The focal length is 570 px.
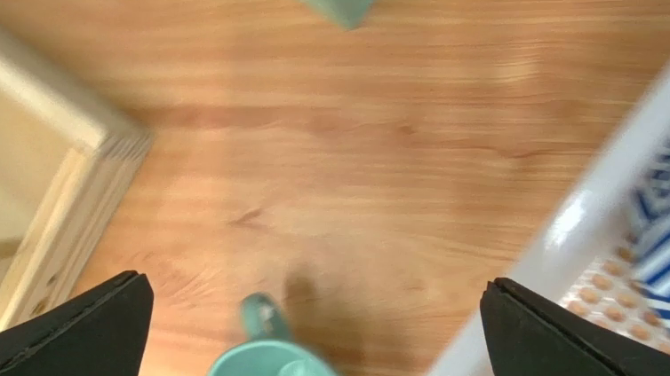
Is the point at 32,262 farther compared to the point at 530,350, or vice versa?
the point at 32,262

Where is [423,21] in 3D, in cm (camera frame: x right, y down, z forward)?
(5.0, -9.5, 33.4)

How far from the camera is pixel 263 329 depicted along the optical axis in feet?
1.082

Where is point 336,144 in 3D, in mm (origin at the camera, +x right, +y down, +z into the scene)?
(1, -25, 346)

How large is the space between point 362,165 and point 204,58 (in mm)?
122

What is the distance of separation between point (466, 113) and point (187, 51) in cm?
17.8

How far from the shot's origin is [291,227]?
1.156ft

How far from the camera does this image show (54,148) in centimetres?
38.2

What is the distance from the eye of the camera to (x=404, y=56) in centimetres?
33.7

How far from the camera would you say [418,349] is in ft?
1.099

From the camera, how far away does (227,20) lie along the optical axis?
0.361 meters

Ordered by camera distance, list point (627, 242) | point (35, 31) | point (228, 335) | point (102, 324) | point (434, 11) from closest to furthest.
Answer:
point (102, 324), point (627, 242), point (434, 11), point (228, 335), point (35, 31)

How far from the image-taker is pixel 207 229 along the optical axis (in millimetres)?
365

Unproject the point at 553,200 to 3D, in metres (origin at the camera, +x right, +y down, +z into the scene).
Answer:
(0.120, 0.007, 0.319)

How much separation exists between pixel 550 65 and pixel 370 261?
0.148 metres

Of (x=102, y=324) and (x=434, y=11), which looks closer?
(x=102, y=324)

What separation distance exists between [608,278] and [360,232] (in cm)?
13.7

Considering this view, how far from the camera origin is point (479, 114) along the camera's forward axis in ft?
1.074

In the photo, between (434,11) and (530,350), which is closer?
(530,350)

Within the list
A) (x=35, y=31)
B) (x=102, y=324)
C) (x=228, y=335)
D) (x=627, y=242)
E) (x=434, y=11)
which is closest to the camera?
(x=102, y=324)

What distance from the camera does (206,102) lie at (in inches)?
14.35

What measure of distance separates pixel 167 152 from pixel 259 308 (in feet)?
0.390

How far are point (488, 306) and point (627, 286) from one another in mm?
200
